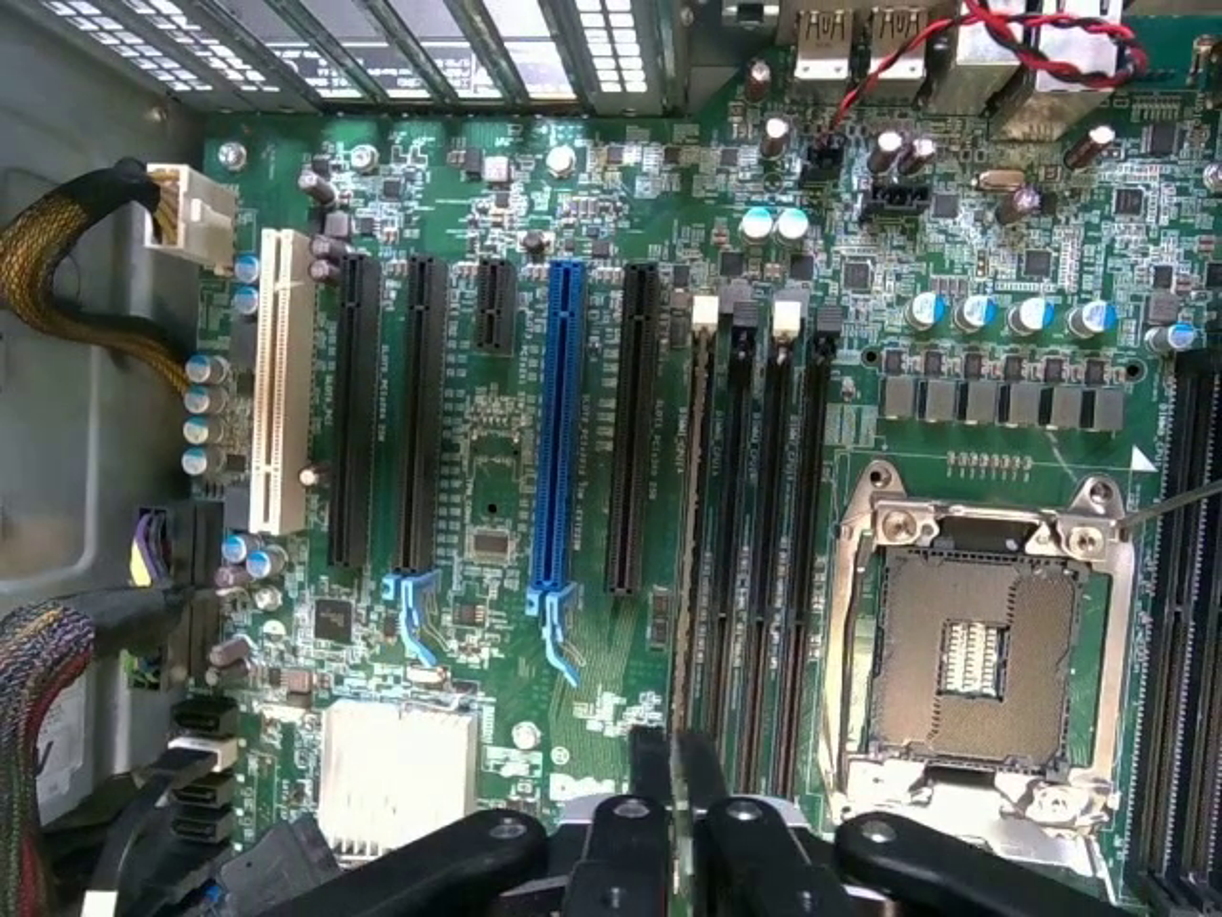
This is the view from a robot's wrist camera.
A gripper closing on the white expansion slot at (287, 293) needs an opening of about 1.5 cm.
